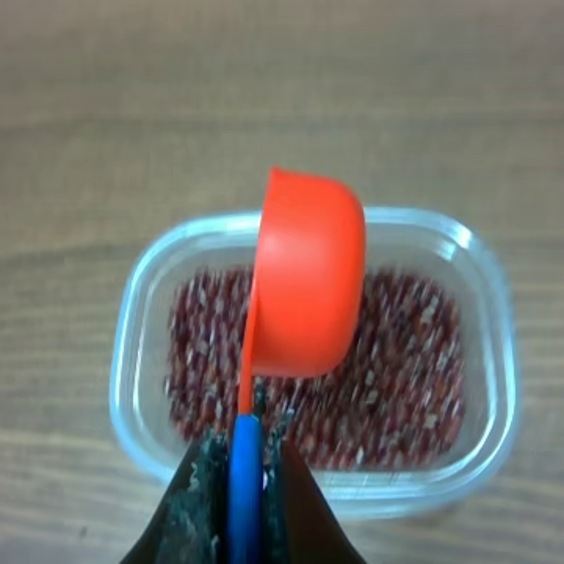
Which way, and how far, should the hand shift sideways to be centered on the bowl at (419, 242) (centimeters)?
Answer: Right by 6.8 centimeters
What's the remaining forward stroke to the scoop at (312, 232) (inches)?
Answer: 2.0 inches
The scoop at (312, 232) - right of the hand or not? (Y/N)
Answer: Y
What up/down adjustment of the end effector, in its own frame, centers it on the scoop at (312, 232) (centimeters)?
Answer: Up by 2.8 centimeters
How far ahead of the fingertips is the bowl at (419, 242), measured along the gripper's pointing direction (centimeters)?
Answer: 13.6 centimeters
